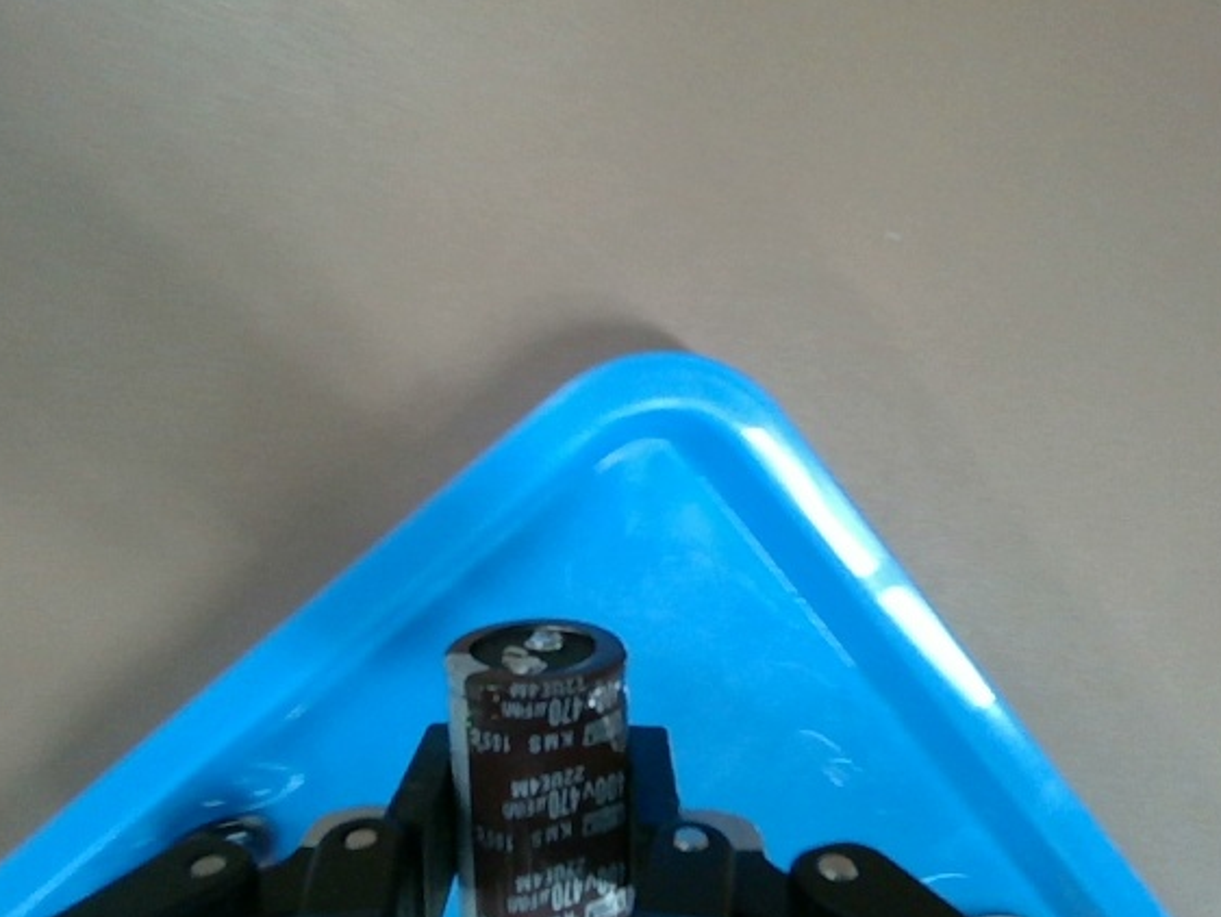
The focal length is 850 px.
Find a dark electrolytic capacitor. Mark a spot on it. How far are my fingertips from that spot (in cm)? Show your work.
Where the fingertips would meet: at (545, 803), depth ≈ 16.4 cm
Dark electrolytic capacitor: at (539, 731), depth ≈ 12.4 cm
Forward = object depth − fingertip depth = 12.4 − 16.4 = -4.0 cm
Right of the fingertips ≈ 0.2 cm
Down from the fingertips ≈ -2.6 cm
Distance = √(forward² + right² + down²) = √((-4.0)² + 0.2² + (-2.6)²) = 4.8 cm
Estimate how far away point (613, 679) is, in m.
0.131
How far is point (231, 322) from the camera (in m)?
0.216
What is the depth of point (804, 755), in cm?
25.3
